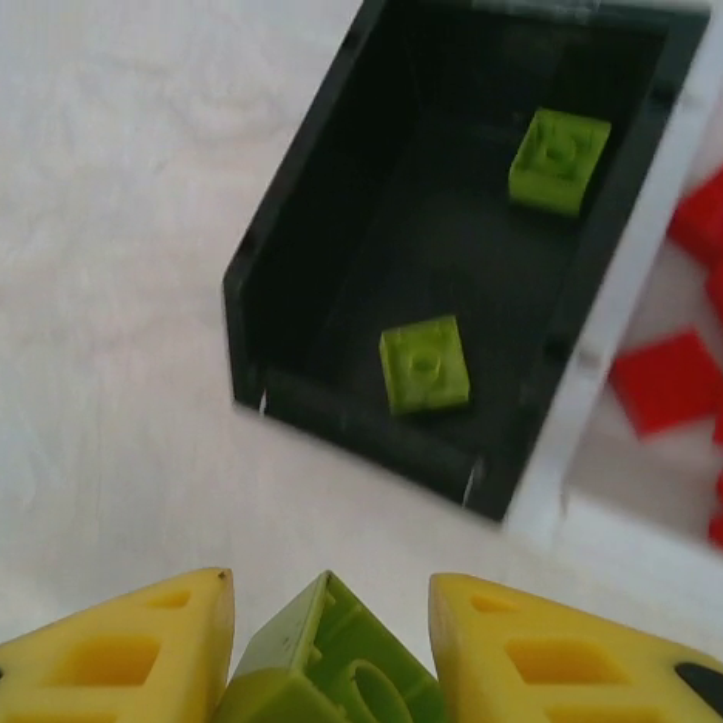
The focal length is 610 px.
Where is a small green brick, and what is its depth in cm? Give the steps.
Location: (553, 166)
Opposite edges: (538, 206), (573, 116)
Size in the image = sqrt((573 - 538)^2 + (206 - 116)^2) = 97 px
Real size: about 3.8 cm
Distance from the camera = focal length * real size / size in the image = 610 * 3.8 / 97 = 23.9 cm
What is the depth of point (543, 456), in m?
0.189
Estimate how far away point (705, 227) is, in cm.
22.9
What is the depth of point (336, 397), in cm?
23.4
